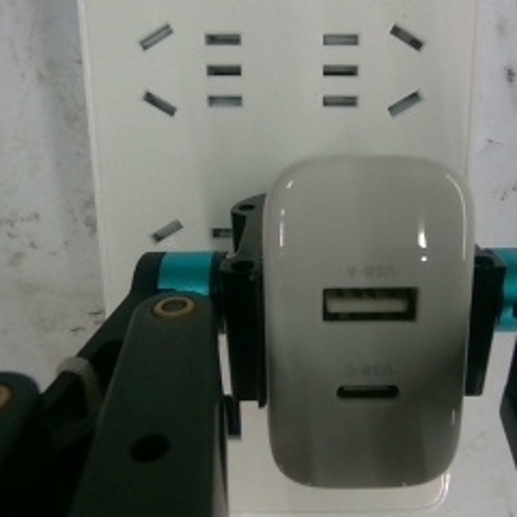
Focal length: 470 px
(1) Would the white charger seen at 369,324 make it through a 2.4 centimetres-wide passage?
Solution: No.
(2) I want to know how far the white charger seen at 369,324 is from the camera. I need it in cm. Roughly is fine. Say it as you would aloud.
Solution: Eight centimetres.
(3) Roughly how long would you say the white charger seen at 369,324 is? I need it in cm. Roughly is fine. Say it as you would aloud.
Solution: Six centimetres.
